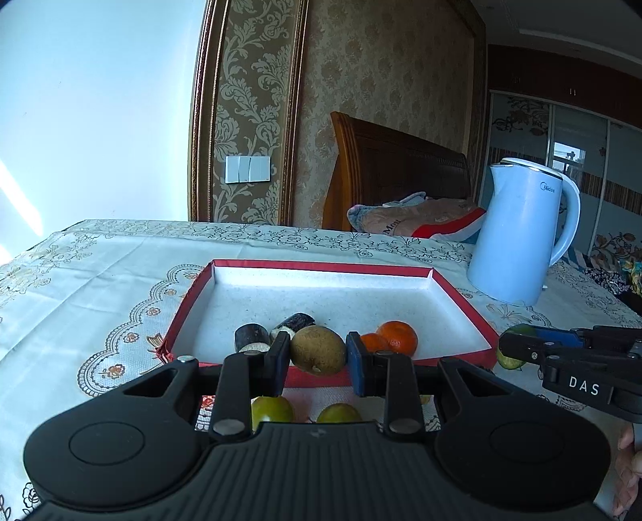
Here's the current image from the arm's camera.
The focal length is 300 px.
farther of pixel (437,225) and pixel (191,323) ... Pixel (437,225).
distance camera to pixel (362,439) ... 0.056 metres.
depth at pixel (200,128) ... 0.768 metres.
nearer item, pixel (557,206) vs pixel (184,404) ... Pixel (184,404).
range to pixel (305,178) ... 1.204 metres.
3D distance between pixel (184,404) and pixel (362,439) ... 0.050 metres.
